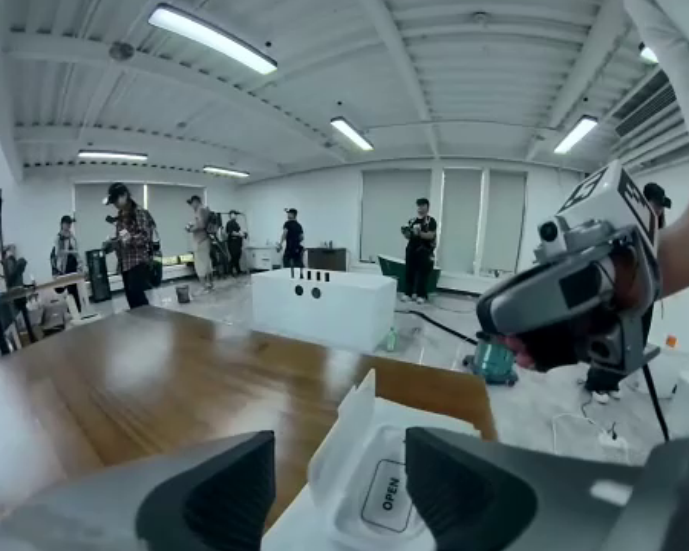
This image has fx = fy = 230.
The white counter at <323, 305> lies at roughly 7.2 feet from the camera.
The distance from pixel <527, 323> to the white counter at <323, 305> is 6.9 feet.
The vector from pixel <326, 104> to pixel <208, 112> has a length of 5.5 feet.
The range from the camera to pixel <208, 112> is 9.1 feet.
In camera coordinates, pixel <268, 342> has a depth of 1.4 feet.
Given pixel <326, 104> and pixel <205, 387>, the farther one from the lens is pixel <326, 104>.
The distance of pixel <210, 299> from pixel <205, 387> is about 12.7 feet.
